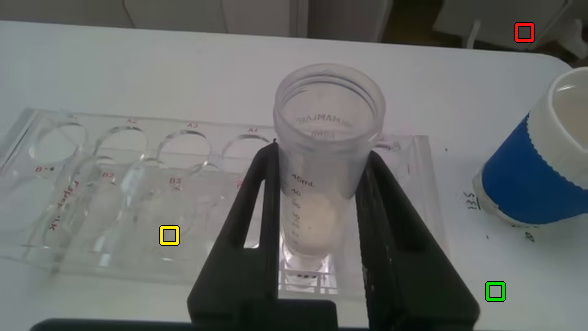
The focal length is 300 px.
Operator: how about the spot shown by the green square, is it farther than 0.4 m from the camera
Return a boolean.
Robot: false
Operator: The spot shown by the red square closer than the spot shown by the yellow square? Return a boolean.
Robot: false
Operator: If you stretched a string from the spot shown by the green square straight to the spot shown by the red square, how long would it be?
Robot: 1.419 m
